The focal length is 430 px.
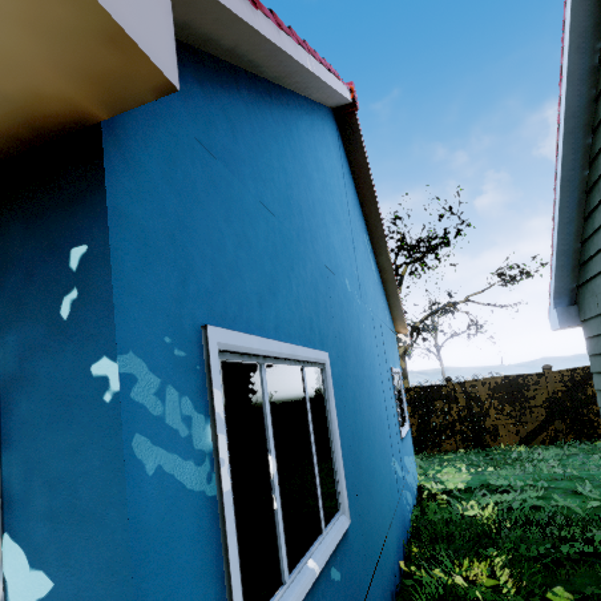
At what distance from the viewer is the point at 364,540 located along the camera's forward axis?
12.4ft

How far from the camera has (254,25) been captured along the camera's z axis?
2.25 meters

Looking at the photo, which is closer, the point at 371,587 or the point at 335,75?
the point at 371,587

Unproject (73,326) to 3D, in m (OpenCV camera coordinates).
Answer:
(-0.71, 0.09, 1.32)

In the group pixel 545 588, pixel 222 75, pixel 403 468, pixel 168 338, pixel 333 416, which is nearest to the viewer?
pixel 168 338

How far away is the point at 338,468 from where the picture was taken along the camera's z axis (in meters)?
3.33

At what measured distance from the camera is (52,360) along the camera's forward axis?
133cm

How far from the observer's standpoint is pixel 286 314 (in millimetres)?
2831

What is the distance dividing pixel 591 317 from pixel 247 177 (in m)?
5.46

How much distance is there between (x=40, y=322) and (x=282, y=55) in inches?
92.3

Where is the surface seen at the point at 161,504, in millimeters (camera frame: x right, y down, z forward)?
(-443, 653, 1289)

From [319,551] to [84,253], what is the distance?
7.39ft

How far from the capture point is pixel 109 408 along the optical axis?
1.23m

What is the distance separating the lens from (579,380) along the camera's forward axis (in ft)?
44.6

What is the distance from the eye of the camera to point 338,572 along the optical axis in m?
2.85

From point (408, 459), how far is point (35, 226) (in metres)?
8.77

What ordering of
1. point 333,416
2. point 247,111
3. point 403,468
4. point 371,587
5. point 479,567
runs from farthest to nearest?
1. point 403,468
2. point 479,567
3. point 371,587
4. point 333,416
5. point 247,111

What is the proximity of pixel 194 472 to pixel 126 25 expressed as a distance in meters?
1.36

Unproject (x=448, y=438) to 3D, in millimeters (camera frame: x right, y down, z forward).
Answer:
(5150, 4844, 14447)

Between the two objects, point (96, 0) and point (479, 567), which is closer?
point (96, 0)

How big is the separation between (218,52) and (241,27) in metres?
0.32

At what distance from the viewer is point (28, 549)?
1236mm
